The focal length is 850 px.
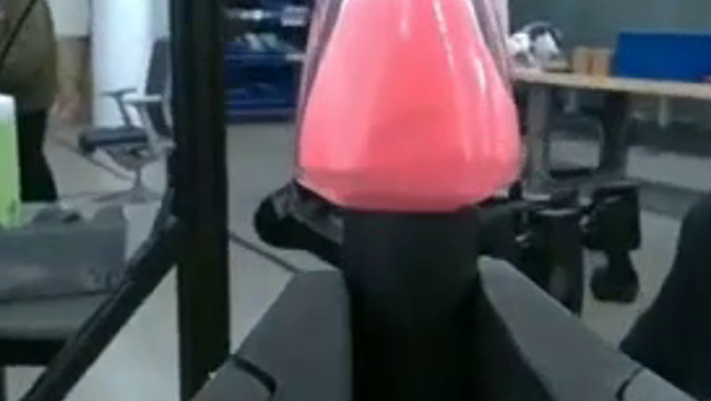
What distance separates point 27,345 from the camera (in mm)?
910

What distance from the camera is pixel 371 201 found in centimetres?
9.1

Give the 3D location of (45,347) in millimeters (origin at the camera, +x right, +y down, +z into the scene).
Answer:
(-335, 158, 912)

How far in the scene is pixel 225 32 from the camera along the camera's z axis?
26.04 inches

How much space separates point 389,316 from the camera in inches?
3.71

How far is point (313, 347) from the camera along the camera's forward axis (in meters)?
0.080

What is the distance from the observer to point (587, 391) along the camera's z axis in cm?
7.2

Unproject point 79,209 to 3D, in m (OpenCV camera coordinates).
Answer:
(-0.350, 0.011, 1.061)

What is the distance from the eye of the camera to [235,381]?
0.240ft

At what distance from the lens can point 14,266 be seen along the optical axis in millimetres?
993

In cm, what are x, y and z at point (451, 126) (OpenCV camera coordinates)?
(1.0, -0.8, 8.7)

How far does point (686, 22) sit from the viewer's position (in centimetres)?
467.4
